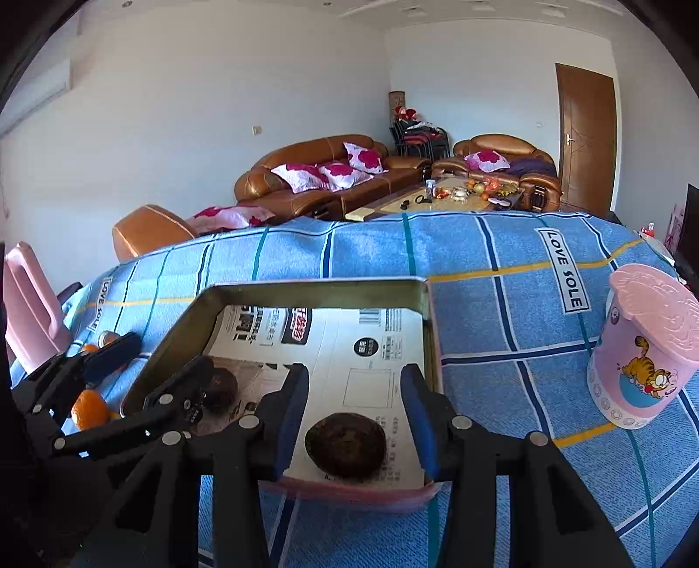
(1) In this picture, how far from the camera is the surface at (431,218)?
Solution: Roughly 25.7 cm.
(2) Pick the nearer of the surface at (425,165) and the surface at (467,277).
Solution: The surface at (467,277).
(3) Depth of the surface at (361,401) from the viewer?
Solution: Estimated at 17.0 cm.
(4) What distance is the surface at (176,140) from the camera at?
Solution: I'd say 160.5 cm.
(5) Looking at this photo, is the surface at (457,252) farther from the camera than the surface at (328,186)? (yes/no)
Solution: no
